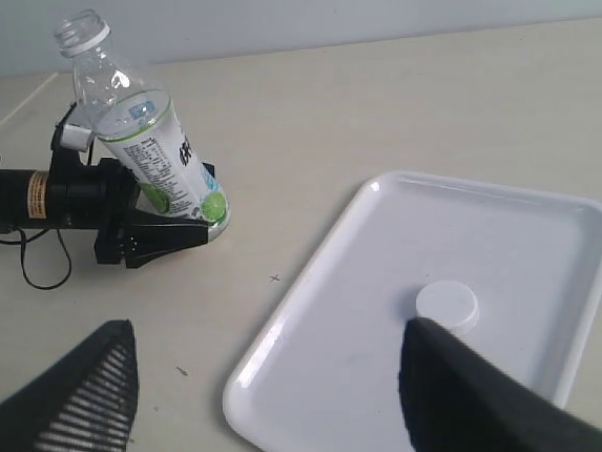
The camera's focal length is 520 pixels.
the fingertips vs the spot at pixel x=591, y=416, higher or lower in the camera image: higher
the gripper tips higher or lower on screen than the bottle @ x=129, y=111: lower
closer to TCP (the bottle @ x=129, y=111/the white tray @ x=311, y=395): the white tray
